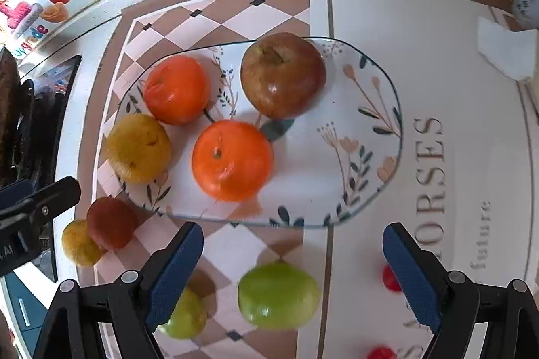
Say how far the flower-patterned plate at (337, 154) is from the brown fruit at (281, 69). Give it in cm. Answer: ~8.3 cm
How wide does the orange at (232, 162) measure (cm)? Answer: ~6.0 cm
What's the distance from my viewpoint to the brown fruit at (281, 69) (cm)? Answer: ~16.2 cm
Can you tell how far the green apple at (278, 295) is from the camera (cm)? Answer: ~15.3 cm
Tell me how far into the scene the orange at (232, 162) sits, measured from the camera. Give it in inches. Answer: ~6.5 in
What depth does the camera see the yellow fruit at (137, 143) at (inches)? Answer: ~6.8 in
